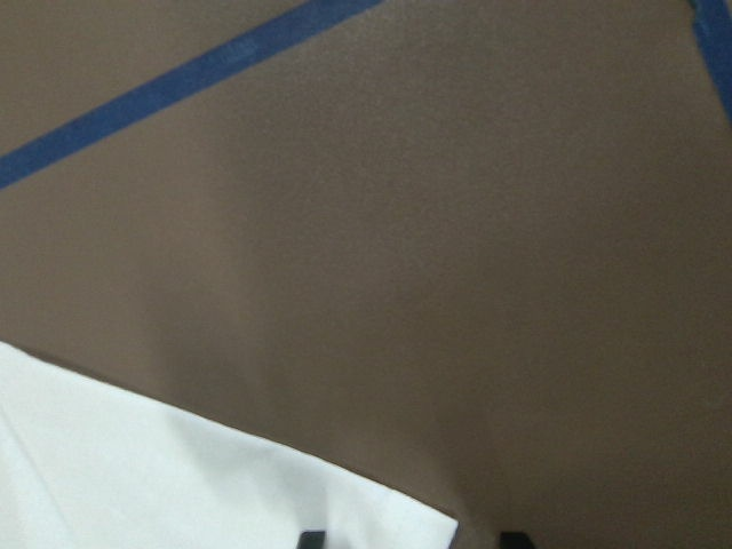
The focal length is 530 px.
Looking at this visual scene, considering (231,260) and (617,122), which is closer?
(617,122)

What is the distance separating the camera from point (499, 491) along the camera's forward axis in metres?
0.156

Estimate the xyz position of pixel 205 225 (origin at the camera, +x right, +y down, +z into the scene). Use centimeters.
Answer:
(-5.2, -1.5, 16.8)

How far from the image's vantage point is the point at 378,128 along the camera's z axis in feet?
0.516

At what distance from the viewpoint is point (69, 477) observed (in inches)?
7.10

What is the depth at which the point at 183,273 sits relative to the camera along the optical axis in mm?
171

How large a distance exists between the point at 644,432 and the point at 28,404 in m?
0.198

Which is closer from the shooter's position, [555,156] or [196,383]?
[555,156]

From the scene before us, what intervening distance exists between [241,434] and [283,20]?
0.425 ft

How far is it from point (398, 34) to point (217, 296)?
3.82 inches

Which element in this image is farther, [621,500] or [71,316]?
[71,316]

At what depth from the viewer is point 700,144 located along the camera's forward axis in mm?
142

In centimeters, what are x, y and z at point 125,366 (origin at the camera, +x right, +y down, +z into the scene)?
(-8.1, 3.1, 17.6)

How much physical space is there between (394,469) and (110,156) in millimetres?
135

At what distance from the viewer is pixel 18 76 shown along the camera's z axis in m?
0.178

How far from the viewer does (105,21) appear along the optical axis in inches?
6.73

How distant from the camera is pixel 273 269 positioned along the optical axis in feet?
0.542

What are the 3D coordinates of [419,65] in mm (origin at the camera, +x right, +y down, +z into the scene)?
(15, -60, 154)

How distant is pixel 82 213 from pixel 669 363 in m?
0.186

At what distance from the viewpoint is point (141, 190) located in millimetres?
172
